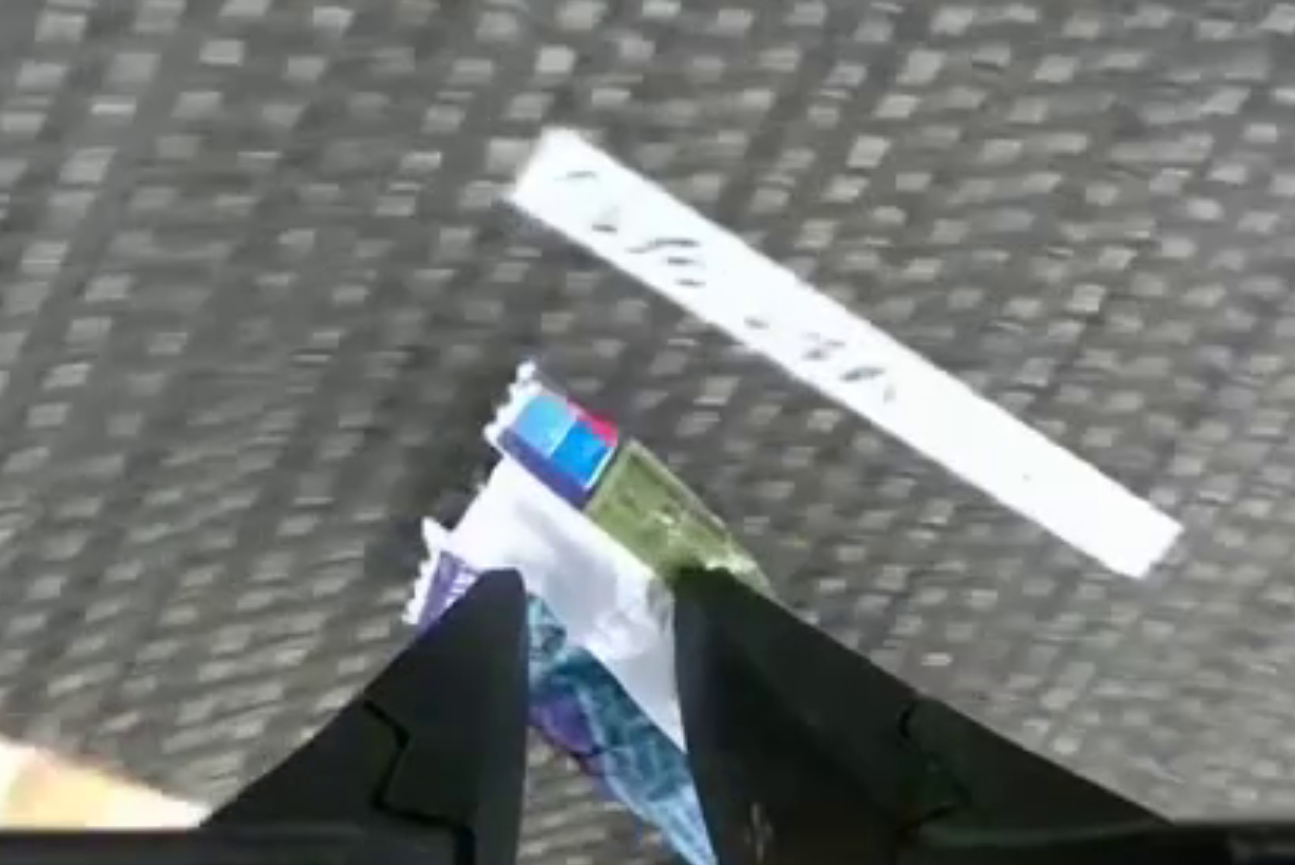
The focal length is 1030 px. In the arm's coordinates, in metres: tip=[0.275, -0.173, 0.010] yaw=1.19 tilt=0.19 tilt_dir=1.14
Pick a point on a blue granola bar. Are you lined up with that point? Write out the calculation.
Blue granola bar: pixel (568, 670)
Where the gripper would land: (586, 584)
Error right in the picture ≈ -0.001 m
Error up in the picture ≈ -0.011 m
Picture right, in the arm's axes = (cos(yaw), sin(yaw)) = (cos(1.19), sin(1.19)) = (0.372, 0.928)
Picture up, in the arm's axes = (-sin(yaw), cos(yaw)) = (-0.928, 0.372)
Move = error right × picture right + error up × picture up = -0.001 × (0.372, 0.928) + (-0.011) × (-0.928, 0.372) = (0.010, -0.005) m
Goal = tip + move = (0.275, -0.173) + (0.010, -0.005) = (0.285, -0.178) m
Length of the move = √(0.010² + (-0.005)²) = 0.011 m
Lined up (within 0.02 m)? 0.011 < 0.02, so yes
